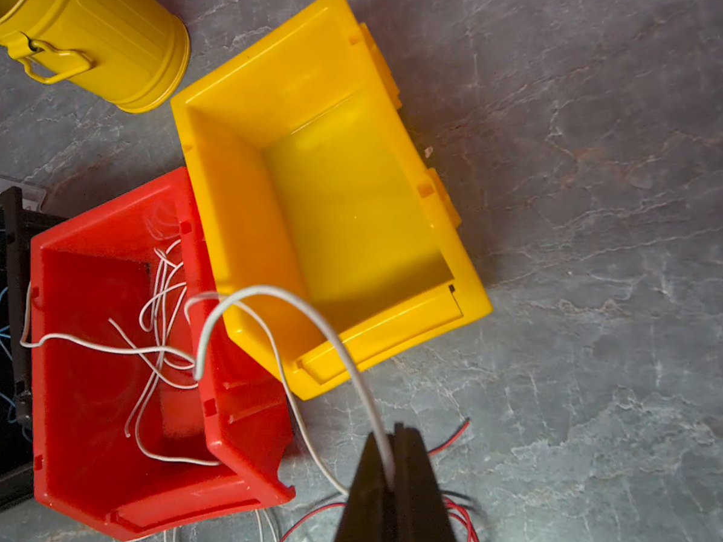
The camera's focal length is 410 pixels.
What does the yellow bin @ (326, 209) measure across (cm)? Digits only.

11.8

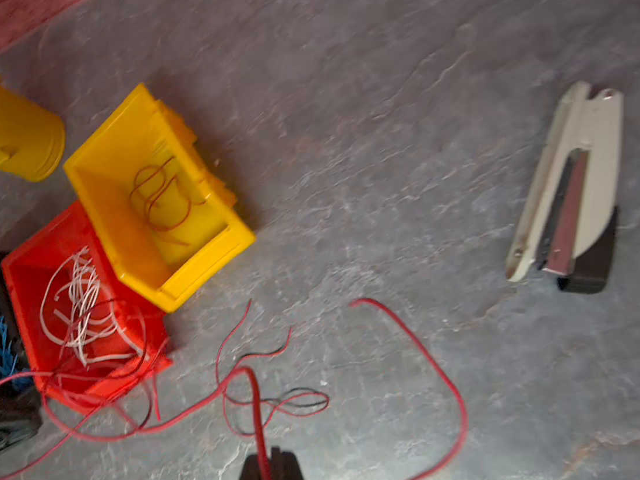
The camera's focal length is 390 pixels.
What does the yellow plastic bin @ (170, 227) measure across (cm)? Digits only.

12.4

